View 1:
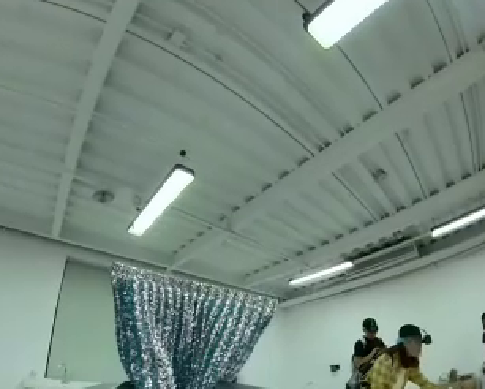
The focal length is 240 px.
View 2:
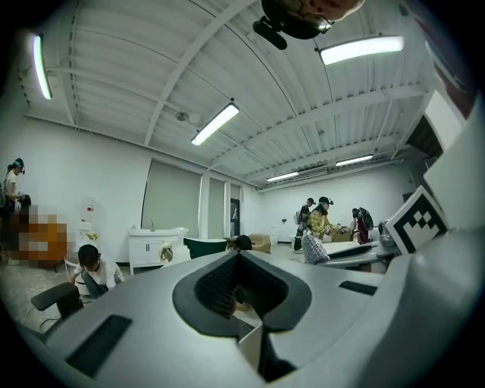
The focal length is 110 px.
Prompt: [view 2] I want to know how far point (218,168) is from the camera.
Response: The depth is 11.8 feet.

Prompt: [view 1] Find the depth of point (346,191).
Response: Close to 9.1 feet.

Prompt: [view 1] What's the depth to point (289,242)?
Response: It's 11.8 feet away.

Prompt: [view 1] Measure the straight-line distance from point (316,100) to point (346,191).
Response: Close to 4.1 feet.

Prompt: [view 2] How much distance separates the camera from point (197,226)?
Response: Depth: 10.1 feet.

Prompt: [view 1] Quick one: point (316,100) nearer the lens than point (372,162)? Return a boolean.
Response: true

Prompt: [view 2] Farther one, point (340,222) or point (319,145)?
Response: It's point (340,222).

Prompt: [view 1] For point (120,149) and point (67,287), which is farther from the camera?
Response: Point (67,287) lies farther out.

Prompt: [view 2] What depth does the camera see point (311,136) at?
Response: I'd say 7.3 feet.

